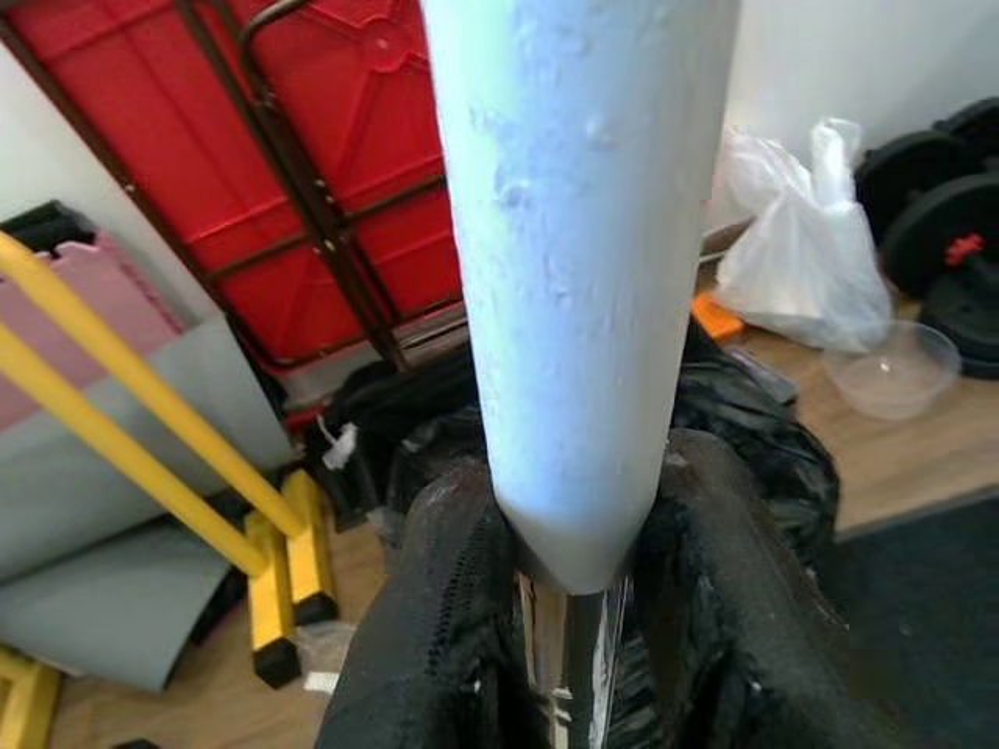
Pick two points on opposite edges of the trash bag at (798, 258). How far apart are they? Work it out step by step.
Actual size ≈ 30.4 cm
Opposite edges: (786, 152), (808, 345)
Apparent size = √((808 − 786)² + (345 − 152)²) = 194 px
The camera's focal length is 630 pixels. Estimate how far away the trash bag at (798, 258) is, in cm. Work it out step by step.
Depth = focal length × actual size / apparent size = 630 × 30.4 / 194 = 98.7 cm
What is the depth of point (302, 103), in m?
0.843
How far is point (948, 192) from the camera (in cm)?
90.0
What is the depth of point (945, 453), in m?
0.842
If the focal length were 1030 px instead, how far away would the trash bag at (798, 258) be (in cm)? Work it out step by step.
Depth = focal length × actual size / apparent size = 1030 × 30.4 / 194 = 161.4 cm
